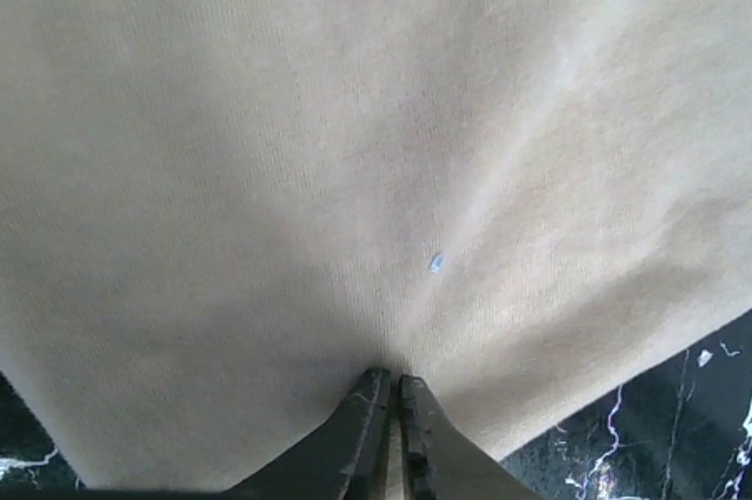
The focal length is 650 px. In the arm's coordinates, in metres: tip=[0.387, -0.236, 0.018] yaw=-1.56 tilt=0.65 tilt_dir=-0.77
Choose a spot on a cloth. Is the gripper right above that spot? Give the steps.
Cloth: pixel (215, 160)
Spot straight below the gripper: (389, 393)
Offset right in the image ≈ -0.034 m
Offset up in the image ≈ 0.056 m
Image right, in the arm's axes = (cos(yaw), sin(yaw)) = (cos(-1.56), sin(-1.56)) = (0.011, -1.000)
Image up, in the arm's axes = (-sin(yaw), cos(yaw)) = (1.000, 0.011)
Move = offset right × image right + offset up × image up = -0.034 × (0.011, -1.000) + 0.056 × (1.000, 0.011) = (0.056, 0.035) m
Target = tip + move = (0.387, -0.236) + (0.056, 0.035) = (0.443, -0.201) m
Distance to move = √(0.056² + 0.035²) = 0.066 m
Lined up (within 0.02 m)? 0.066 ≥ 0.02, so no
